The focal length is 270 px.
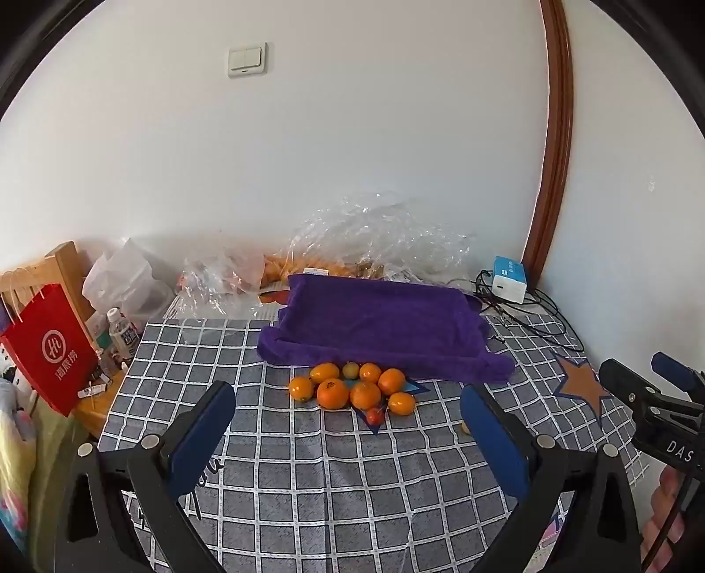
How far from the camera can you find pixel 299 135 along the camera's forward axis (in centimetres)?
50.4

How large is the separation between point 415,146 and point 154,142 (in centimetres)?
63.7

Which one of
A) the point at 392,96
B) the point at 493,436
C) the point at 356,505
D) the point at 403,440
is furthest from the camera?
the point at 392,96

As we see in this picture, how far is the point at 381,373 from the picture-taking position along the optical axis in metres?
0.371

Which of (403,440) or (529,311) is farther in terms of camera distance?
(529,311)

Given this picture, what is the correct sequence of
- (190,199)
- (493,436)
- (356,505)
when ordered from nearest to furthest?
(493,436), (356,505), (190,199)

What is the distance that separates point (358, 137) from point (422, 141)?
150 millimetres

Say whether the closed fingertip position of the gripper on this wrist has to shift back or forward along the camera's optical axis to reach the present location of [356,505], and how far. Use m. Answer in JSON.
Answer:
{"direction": "forward", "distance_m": 0.101}

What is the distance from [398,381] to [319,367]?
0.359 feet

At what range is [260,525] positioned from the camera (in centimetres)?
20.5

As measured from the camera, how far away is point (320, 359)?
38.9cm

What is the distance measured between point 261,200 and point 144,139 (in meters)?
0.382

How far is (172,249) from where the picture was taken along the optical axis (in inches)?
23.94

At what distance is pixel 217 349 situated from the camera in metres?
0.410

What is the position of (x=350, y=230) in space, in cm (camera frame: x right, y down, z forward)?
(0.5, -17.0, 59.5)

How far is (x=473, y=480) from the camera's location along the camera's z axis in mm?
249

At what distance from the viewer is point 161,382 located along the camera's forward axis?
335 mm

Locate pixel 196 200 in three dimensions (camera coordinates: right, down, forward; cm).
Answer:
(-36.8, -25.7, 55.3)

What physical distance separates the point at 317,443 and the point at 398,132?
61.6 centimetres

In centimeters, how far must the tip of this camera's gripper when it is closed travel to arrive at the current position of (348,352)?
25.4

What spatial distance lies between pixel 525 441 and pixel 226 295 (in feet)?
1.663

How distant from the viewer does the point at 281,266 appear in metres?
0.596

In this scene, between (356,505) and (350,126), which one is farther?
(350,126)

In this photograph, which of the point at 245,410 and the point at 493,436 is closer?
the point at 493,436

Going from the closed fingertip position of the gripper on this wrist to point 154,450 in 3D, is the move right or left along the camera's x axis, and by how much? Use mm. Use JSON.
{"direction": "left", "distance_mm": 58}

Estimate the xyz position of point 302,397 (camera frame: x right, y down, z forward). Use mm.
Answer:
(-59, 121, 340)

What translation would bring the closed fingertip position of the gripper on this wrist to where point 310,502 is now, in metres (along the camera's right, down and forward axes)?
(-0.039, 0.175, 0.102)
